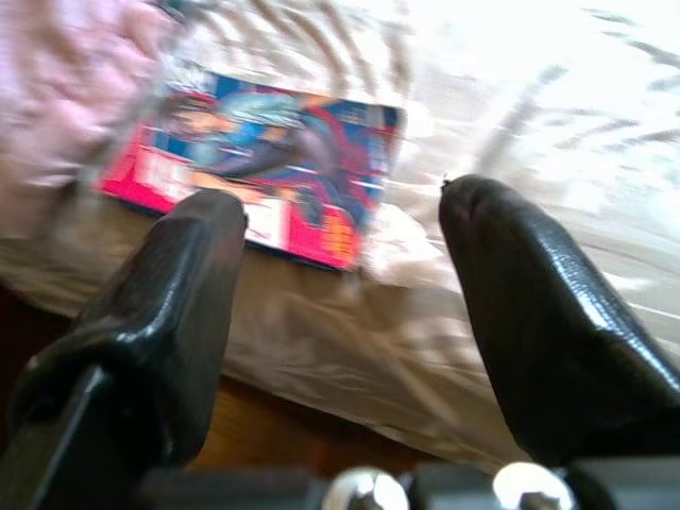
(1) depth of the comic book at pixel 255,159
Measure in cm.
Solution: 34.5
(2) depth of pixel 165,18
Measure in cm.
Solution: 41.4
(3) depth of pixel 333,135
Measure in cm.
Solution: 35.3
(4) depth of pixel 664,21
Measure in cm.
Solution: 46.5
(5) depth of pixel 262,238
Measure in cm.
Solution: 31.0
(6) depth of pixel 267,111
Measure in cm.
Solution: 37.0
(7) Is pixel 531,164 in excess of 20 centimetres from the lens? (yes/no)
Solution: yes
